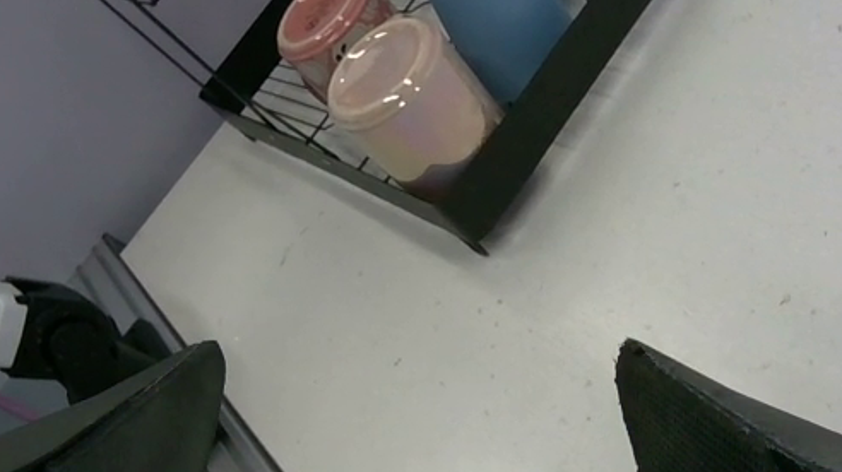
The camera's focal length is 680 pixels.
**Suppose the frame gets spun around a half turn. Would the blue cup at column 502, row 14 then be to the right or left of the pink cup at column 343, row 5?**
Left.

**For the pink cup at column 343, row 5 to have a smaller x coordinate than the blue cup at column 502, row 14, which way must the x-axis increase across the image: right or left?**
Right.

